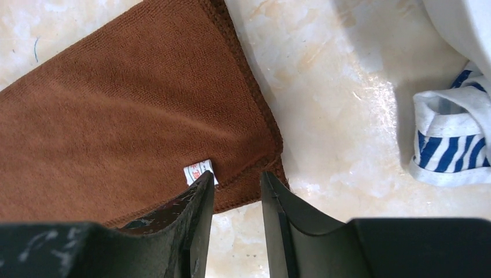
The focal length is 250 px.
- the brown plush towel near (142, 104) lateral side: left
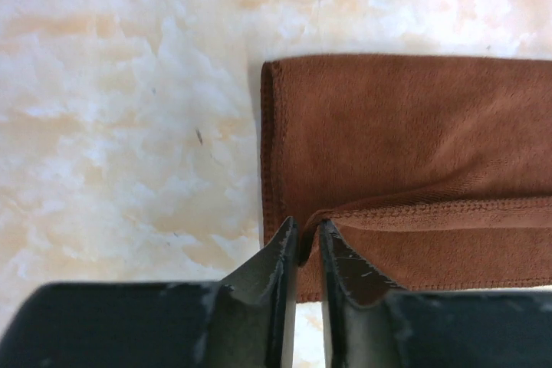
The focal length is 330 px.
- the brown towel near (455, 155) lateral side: right
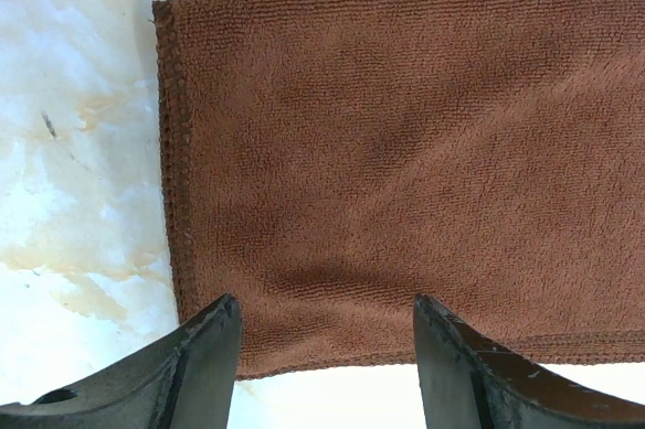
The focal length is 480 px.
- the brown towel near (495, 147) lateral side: right
